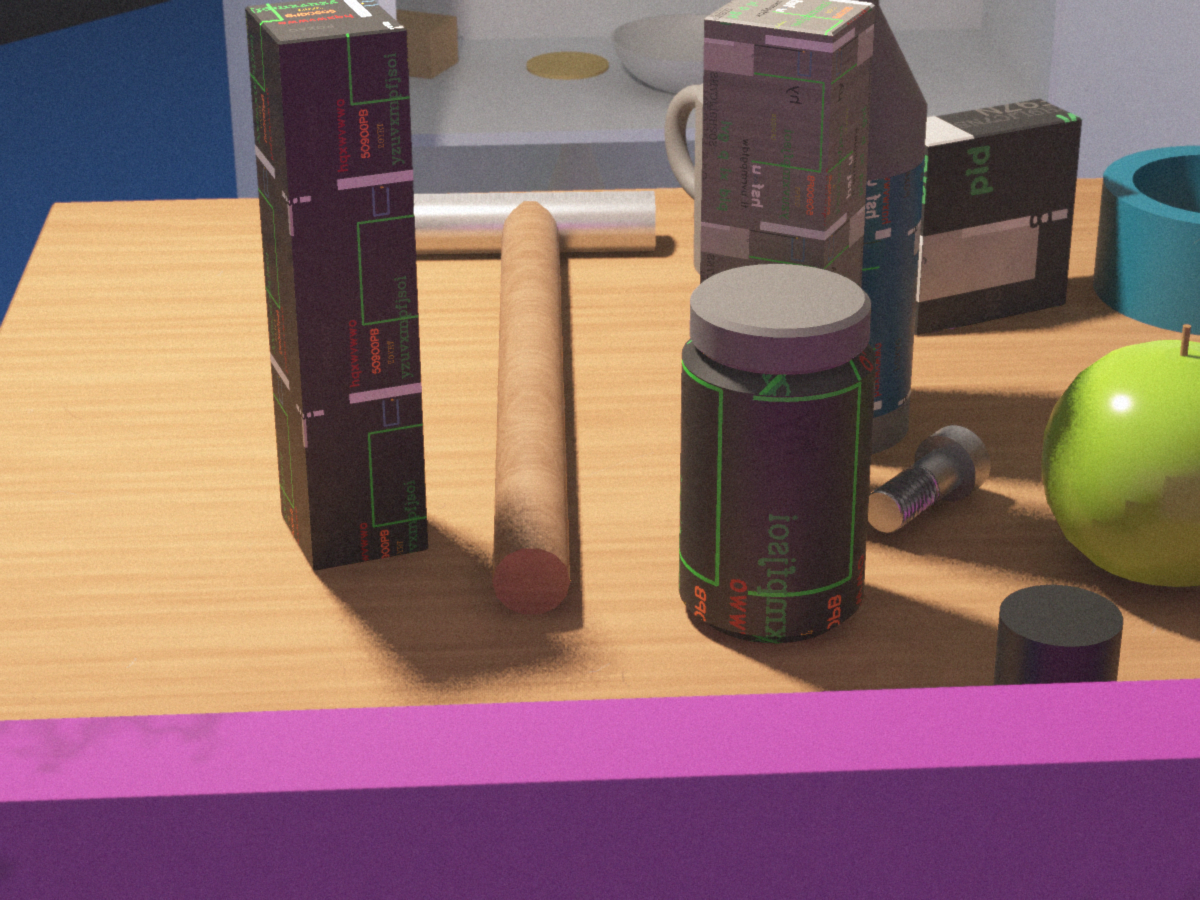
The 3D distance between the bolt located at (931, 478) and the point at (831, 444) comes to 11 centimeters.
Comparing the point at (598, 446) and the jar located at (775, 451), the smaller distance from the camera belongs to the jar located at (775, 451).
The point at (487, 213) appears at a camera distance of 104 centimeters.
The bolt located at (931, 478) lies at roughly 82 centimeters from the camera.
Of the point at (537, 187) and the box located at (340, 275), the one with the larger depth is the point at (537, 187).
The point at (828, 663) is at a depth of 74 centimeters.
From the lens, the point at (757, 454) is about 72 centimeters away.
